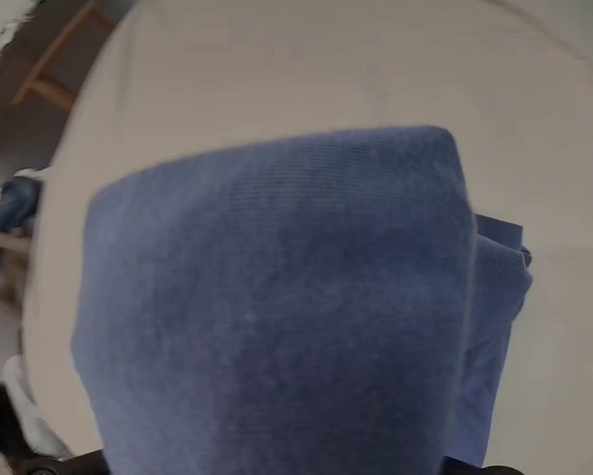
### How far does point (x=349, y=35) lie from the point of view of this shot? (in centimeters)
It's 20.7 centimeters away.

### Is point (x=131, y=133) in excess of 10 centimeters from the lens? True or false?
true

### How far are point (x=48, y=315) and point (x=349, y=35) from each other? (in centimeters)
It's about 51.2 centimeters.

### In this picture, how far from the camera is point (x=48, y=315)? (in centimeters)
Roughly 26.8 centimeters.

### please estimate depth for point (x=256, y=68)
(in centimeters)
Point (x=256, y=68) sits about 22.9 centimeters away.

